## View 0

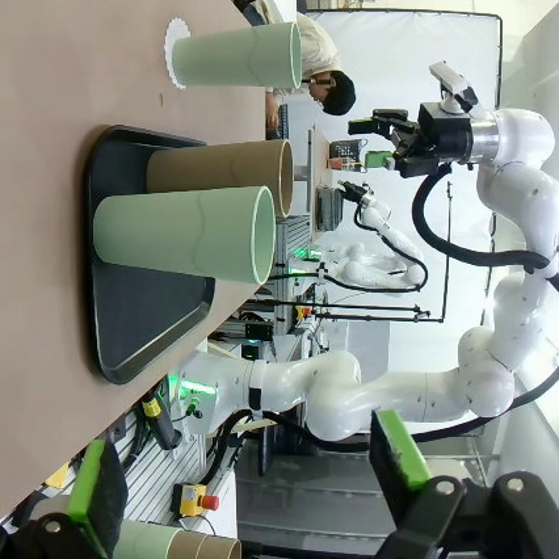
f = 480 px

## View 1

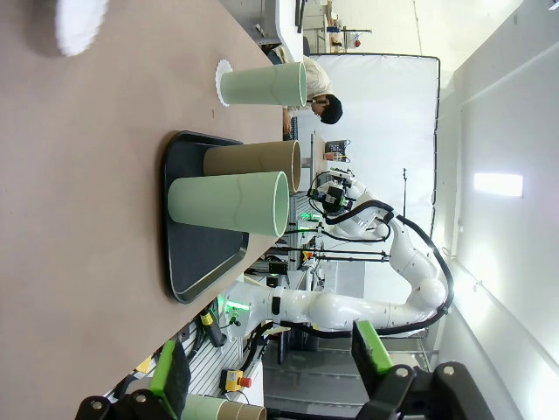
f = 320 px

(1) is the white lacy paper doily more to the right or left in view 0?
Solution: left
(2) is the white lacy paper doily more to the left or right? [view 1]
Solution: left
